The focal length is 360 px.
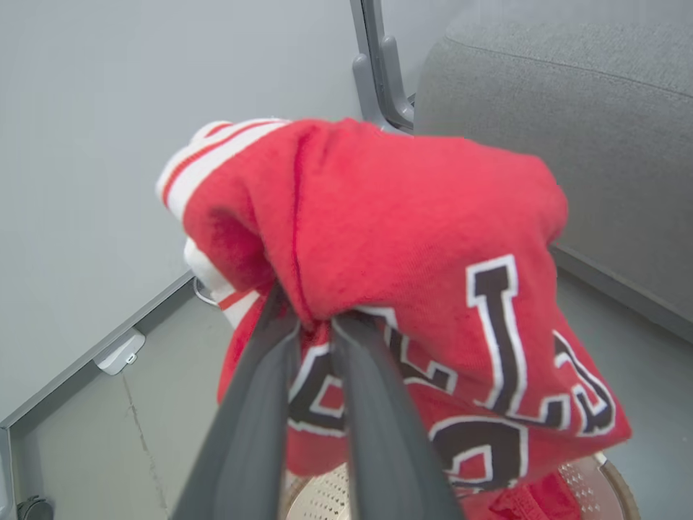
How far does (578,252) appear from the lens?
1.484ft

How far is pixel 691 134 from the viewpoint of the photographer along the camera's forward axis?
295 mm

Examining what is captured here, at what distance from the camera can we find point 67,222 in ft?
1.59

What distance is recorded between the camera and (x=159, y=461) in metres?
0.55

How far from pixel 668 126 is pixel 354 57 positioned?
0.54 meters

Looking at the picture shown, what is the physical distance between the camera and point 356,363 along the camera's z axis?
7.1 cm

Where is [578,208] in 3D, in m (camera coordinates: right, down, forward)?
(0.264, -0.059, 0.411)

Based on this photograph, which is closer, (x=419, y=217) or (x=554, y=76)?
(x=419, y=217)

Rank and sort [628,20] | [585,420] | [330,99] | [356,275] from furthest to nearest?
1. [330,99]
2. [628,20]
3. [585,420]
4. [356,275]

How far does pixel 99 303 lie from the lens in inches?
23.00

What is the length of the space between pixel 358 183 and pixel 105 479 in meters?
0.72

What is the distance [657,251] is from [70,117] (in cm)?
70.3

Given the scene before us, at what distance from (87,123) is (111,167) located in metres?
0.07

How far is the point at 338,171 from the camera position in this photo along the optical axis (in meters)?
0.09

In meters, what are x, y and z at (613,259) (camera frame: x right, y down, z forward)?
(0.308, -0.001, 0.417)

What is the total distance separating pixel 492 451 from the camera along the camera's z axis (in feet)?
0.41

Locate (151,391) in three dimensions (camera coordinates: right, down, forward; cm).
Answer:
(-35.7, 24.1, 62.7)

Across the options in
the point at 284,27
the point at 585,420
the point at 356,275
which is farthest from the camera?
the point at 284,27

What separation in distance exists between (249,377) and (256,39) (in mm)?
607

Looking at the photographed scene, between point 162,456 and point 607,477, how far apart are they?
59.0cm

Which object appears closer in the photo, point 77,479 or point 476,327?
point 476,327

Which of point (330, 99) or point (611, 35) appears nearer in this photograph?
point (611, 35)

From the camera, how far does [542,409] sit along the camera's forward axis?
109 mm
